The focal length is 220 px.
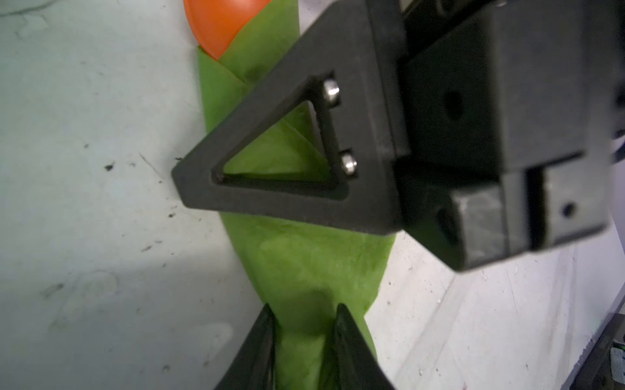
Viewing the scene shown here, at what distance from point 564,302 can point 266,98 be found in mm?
367

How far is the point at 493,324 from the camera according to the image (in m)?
0.173

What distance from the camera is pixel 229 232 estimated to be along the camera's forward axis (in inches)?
3.81

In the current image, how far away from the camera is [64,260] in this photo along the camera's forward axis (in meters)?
0.073

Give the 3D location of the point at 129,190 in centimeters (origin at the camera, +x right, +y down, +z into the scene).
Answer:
(-6.8, -0.1, 8.4)

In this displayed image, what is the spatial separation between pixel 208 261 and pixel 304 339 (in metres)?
0.049

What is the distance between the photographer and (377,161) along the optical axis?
2.57 inches

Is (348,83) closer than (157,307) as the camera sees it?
Yes

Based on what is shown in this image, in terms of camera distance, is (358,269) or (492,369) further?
(492,369)

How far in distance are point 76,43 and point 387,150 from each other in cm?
12.2

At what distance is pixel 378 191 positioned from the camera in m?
0.067

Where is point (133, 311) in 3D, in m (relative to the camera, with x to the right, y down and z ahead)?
(-0.062, 0.040, 0.079)

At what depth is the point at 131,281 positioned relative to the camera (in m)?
0.080

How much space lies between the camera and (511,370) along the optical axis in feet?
0.570

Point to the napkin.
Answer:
[304, 264]

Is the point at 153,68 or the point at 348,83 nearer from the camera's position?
the point at 348,83

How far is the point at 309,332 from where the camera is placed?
8.9cm

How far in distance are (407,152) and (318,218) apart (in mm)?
34
